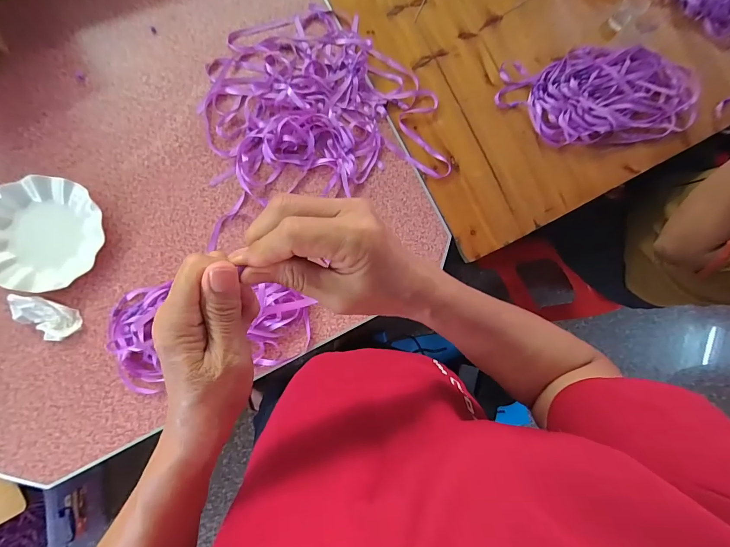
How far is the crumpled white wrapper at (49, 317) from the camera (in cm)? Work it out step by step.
Edges: (6, 299), (82, 326)
True span ~ 12.9 cm
Apparent span = sqrt((82 - 6)**2 + (326 - 299)**2) = 81 px
Focal length ~ 340 px
Distance = focal length * true span / apparent span = 340 * 12.9 / 81 = 54.1 cm
